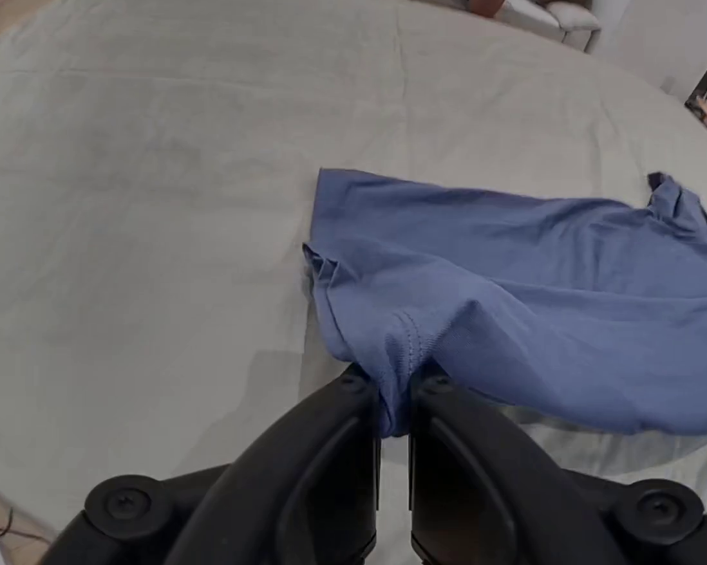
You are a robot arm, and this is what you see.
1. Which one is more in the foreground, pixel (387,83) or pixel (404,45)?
It looks like pixel (387,83) is nearer.
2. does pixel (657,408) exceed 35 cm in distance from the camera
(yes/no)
no
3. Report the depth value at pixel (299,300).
The camera is 28.9 cm from pixel (299,300).
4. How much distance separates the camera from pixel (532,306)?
Approximately 27.2 cm.
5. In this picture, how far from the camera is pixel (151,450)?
About 21.5 cm from the camera.
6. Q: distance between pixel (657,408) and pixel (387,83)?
I get 50.9 cm.
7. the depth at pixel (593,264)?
That's 31.5 cm.
